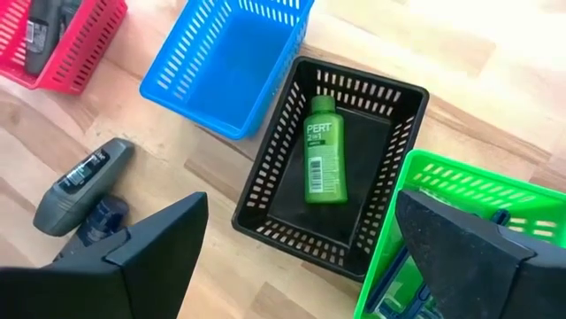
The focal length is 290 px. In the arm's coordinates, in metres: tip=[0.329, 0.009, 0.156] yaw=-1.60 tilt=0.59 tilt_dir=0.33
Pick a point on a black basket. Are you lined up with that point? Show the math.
Black basket: at (376, 164)
Going straight down, the gripper lands at: (334, 213)
Error right in the picture ≈ 0.039 m
Error up in the picture ≈ 0.046 m
Picture right, in the arm's axes = (cos(yaw), sin(yaw)) = (cos(-1.60), sin(-1.60)) = (-0.029, -1.000)
Picture up, in the arm's axes = (-sin(yaw), cos(yaw)) = (1.000, -0.029)
Move = error right × picture right + error up × picture up = 0.039 × (-0.029, -1.000) + 0.046 × (1.000, -0.029) = (0.045, -0.040) m
Goal = tip + move = (0.329, 0.009) + (0.045, -0.040) = (0.374, -0.031) m
Distance to move = √(0.045² + (-0.040)²) = 0.060 m
Lined up (within 0.02 m)? 0.060 ≥ 0.02, so no
